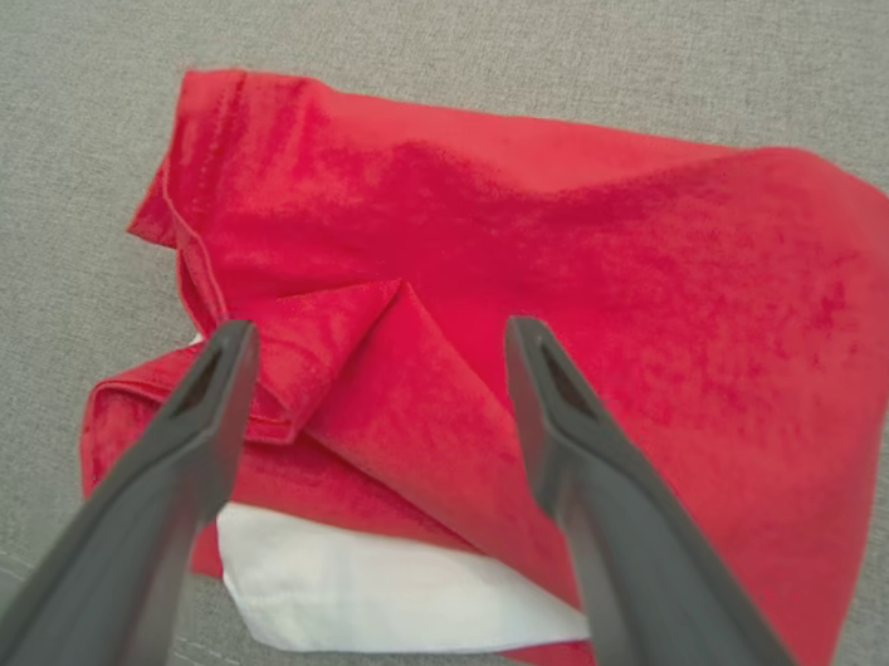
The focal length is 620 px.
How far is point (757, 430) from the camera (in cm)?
14.3
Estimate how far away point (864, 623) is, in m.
0.158
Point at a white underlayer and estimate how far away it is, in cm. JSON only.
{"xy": [357, 592], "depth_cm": 17.5}
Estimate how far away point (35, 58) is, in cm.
32.7
